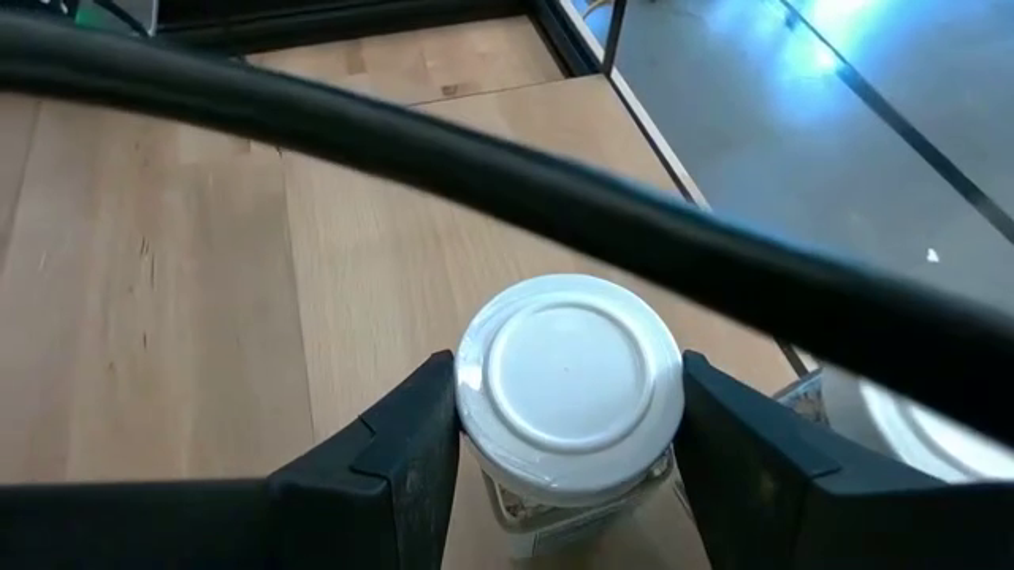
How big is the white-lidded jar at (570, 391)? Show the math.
Physical span ~ 4.4 cm
Edges: (554, 274), (587, 509)
Span in pixels = sqrt((587 - 554)**2 + (509 - 274)**2) = 237 px
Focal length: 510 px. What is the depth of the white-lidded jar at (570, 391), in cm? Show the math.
Depth = focal length * physical span / span in pixels = 510 * 4.4 / 237 = 9.5 cm
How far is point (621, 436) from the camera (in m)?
0.09
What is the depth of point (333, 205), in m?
0.25
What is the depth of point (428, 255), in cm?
23.9
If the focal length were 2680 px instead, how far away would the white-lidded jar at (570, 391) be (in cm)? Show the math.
Depth = focal length * physical span / span in pixels = 2680 * 4.4 / 237 = 49.8 cm
